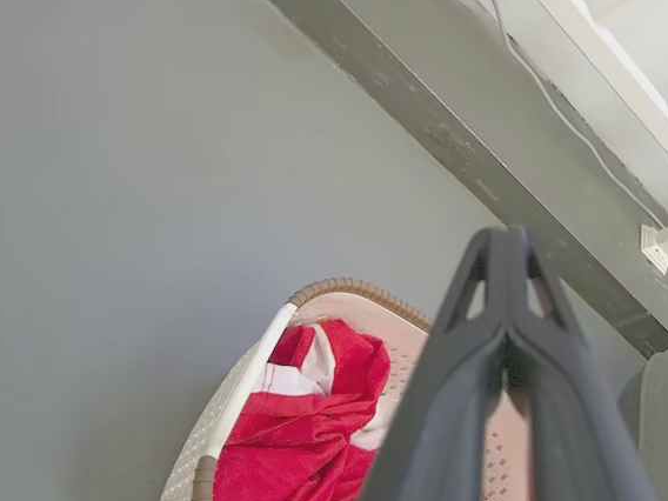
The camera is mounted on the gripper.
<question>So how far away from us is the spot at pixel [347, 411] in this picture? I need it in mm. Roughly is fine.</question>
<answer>Around 479 millimetres.</answer>
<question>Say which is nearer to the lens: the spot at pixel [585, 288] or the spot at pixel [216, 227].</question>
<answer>The spot at pixel [216, 227] is the nearer one.</answer>
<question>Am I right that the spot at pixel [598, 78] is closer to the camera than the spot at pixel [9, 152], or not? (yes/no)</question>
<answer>no</answer>
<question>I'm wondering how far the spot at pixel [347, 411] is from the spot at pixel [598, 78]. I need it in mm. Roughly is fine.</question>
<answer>I'd say 818 millimetres.</answer>
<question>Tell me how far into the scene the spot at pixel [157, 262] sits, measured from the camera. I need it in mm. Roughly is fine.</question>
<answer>I'd estimate 542 millimetres.</answer>
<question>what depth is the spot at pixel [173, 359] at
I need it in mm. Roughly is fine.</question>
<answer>The depth is 513 millimetres.</answer>
